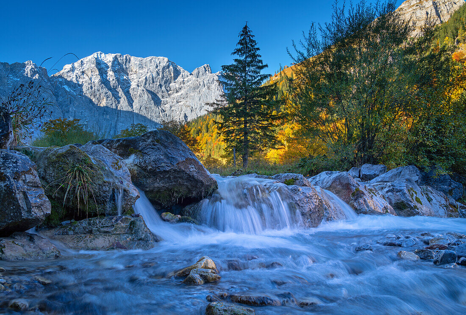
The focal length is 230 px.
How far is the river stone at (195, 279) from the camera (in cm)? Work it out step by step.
Opposite edges: (184, 279), (204, 282)
Physical span ≈ 25.2 cm
Apparent span = sqrt((204 - 184)^2 + (282 - 279)^2) = 20 px
Depth = focal length * physical span / apparent span = 230 * 25.2 / 20 = 289.8 cm
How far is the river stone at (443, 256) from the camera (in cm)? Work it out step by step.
Opposite edges: (433, 258), (457, 257)
Physical span ≈ 35.8 cm
Apparent span = sqrt((457 - 433)^2 + (258 - 257)^2) = 24 px
Depth = focal length * physical span / apparent span = 230 * 35.8 / 24 = 343.1 cm
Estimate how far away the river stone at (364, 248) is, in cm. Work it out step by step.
Opposite edges: (355, 248), (372, 248)
Physical span ≈ 34.1 cm
Apparent span = 372 - 355 = 17 px
Depth = focal length * physical span / apparent span = 230 * 34.1 / 17 = 461.4 cm
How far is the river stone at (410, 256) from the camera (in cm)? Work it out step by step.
Opposite edges: (397, 254), (419, 257)
Physical span ≈ 38.2 cm
Apparent span = sqrt((419 - 397)^2 + (257 - 254)^2) = 22 px
Depth = focal length * physical span / apparent span = 230 * 38.2 / 22 = 399.4 cm
